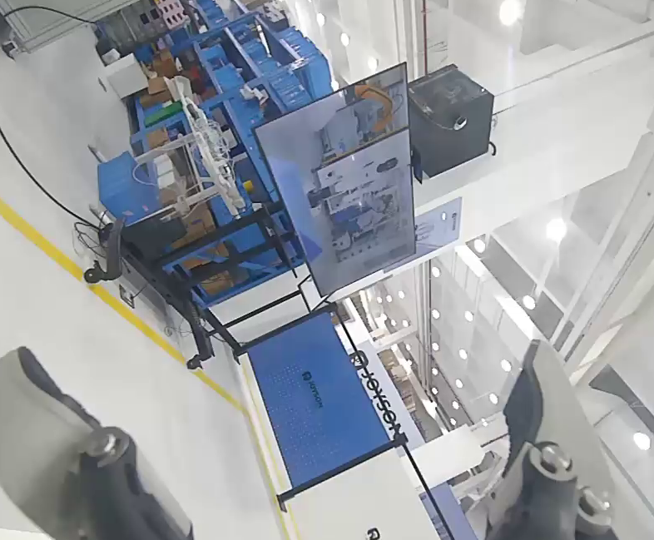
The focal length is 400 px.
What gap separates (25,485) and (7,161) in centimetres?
220.7

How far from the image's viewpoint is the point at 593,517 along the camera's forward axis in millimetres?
75

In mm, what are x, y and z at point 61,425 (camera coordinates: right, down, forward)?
(-67, 38, 95)

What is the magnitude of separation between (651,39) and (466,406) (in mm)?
5989

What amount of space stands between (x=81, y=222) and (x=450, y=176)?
2439 mm

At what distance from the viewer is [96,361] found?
1.67 meters

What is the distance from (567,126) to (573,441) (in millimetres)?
3576

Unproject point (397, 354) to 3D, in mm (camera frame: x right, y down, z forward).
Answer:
(1391, 1671, 7737)

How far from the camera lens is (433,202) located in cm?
303.1

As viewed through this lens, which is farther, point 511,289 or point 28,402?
point 511,289

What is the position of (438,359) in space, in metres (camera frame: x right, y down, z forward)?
(2.238, 1.782, 7.759)

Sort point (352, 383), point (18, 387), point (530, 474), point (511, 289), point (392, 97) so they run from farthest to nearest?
point (511, 289)
point (352, 383)
point (392, 97)
point (18, 387)
point (530, 474)

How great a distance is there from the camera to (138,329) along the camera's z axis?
7.206 ft

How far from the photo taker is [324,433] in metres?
2.85

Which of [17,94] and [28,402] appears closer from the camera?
[28,402]

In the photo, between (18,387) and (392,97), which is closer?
(18,387)

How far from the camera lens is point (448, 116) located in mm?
2741

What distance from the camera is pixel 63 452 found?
9.1 cm

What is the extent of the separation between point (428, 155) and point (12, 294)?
250.8 cm

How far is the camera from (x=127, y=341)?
2009mm

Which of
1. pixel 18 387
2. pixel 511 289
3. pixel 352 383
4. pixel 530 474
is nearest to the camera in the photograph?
pixel 530 474

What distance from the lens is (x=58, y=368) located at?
143.8 cm

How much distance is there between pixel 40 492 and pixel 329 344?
305.5 centimetres
